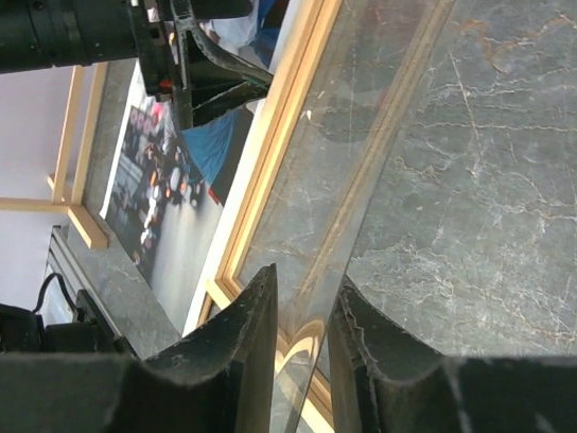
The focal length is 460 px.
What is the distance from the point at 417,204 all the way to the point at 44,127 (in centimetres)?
72.1

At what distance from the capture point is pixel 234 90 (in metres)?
0.340

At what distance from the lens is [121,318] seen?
59.3 centimetres

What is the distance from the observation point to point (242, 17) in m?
0.411

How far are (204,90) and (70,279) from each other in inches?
21.98

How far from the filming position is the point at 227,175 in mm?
423

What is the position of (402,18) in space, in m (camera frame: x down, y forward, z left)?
(-0.124, 0.286, -0.072)

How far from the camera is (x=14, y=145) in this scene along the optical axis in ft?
2.527

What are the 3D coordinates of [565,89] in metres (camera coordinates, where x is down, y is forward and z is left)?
(-0.060, 0.212, -0.132)

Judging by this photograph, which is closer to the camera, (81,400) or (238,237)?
(81,400)

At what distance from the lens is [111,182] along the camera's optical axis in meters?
0.641

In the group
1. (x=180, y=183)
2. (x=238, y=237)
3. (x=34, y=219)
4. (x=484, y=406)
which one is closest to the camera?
(x=484, y=406)

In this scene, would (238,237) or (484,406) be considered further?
(238,237)

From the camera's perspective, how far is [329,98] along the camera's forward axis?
0.333 metres

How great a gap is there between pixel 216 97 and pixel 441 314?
0.214 metres

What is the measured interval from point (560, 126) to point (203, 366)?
0.212 m

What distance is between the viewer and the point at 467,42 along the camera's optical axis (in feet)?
0.826

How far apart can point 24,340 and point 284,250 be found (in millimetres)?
380

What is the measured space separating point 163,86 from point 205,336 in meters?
0.278

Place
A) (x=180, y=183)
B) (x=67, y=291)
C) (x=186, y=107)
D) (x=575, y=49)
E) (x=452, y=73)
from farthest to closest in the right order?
(x=67, y=291) → (x=180, y=183) → (x=186, y=107) → (x=452, y=73) → (x=575, y=49)

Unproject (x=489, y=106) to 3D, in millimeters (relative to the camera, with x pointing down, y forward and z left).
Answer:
(-58, 240, -107)

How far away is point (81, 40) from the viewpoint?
0.292m
